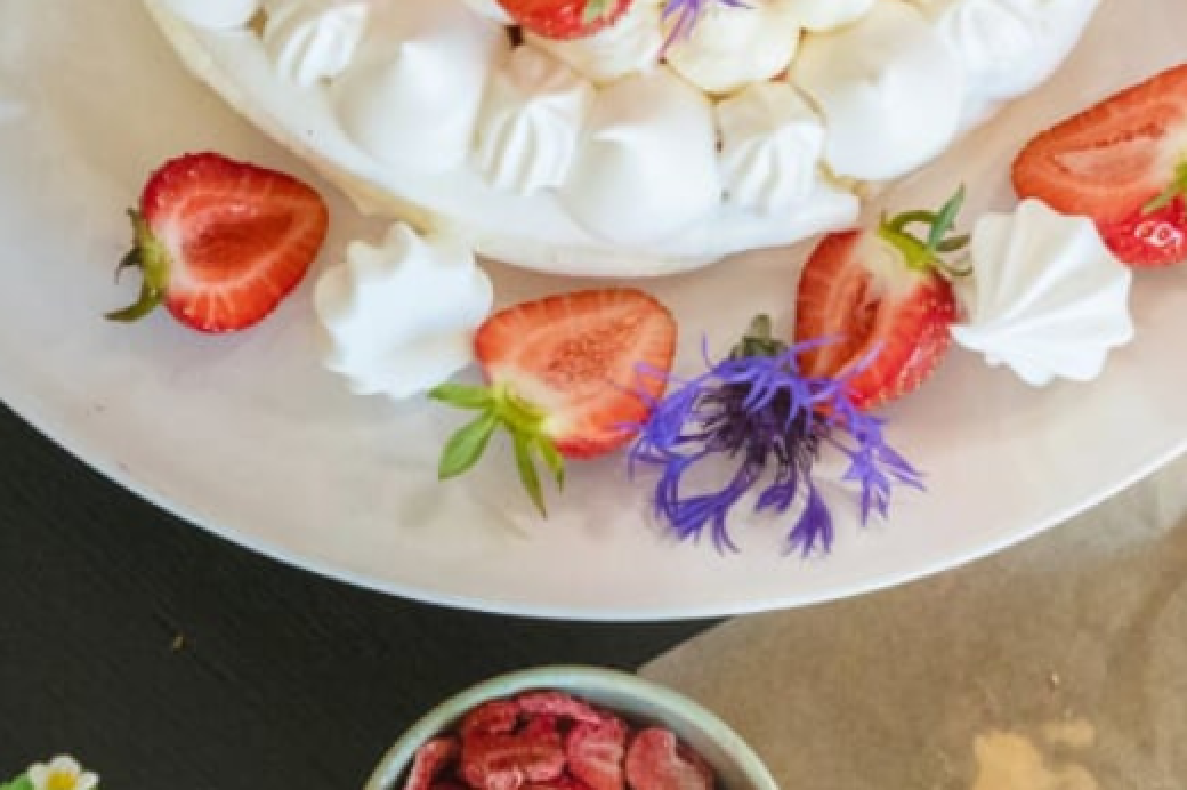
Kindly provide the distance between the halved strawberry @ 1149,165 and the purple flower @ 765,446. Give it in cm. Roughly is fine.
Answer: Around 9 cm.
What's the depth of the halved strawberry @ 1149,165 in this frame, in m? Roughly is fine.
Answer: That's 0.72 m.
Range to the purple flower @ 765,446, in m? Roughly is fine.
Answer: 0.71 m, roughly.
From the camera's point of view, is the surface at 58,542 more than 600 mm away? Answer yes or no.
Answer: Yes
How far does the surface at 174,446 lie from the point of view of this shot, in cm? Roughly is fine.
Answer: Estimated at 71 cm.
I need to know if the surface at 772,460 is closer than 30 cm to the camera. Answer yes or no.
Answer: No
